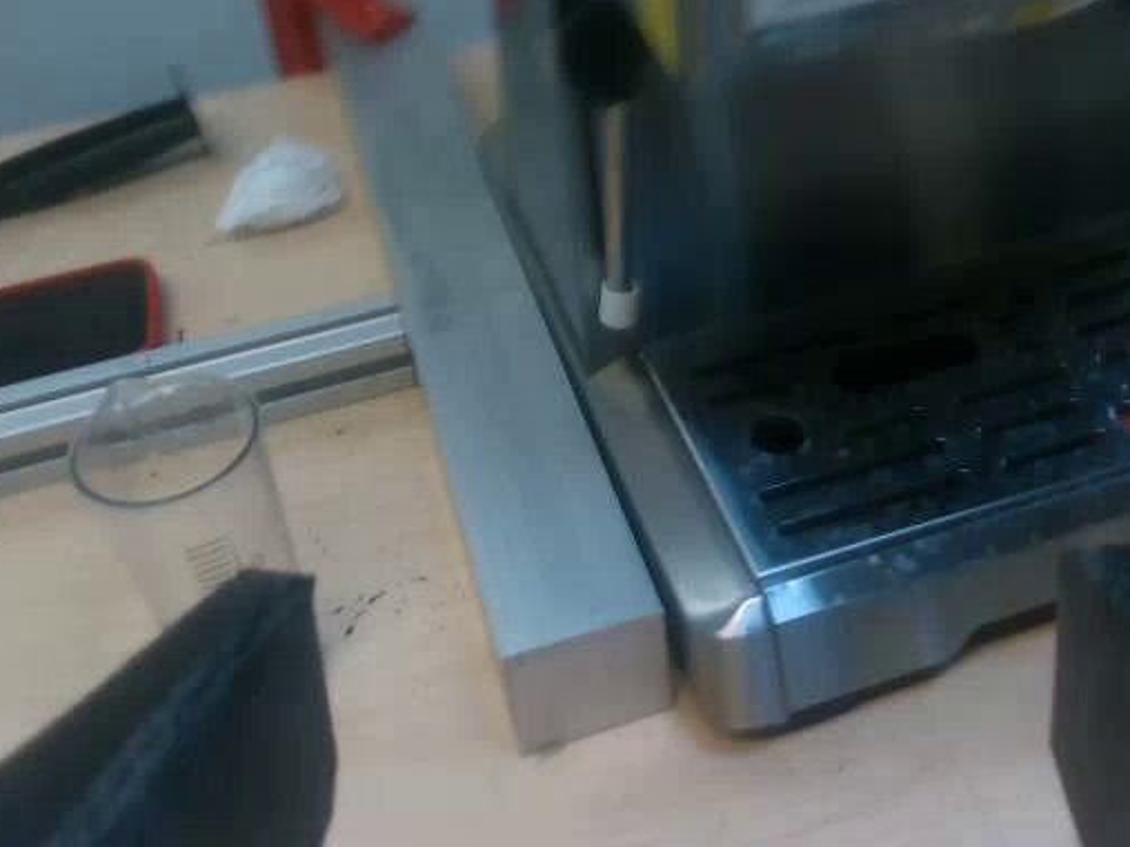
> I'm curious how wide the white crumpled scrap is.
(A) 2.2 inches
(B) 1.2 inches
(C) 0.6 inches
(A) 2.2 inches
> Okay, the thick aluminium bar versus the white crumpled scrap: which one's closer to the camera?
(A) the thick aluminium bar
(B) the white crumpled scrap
(A) the thick aluminium bar
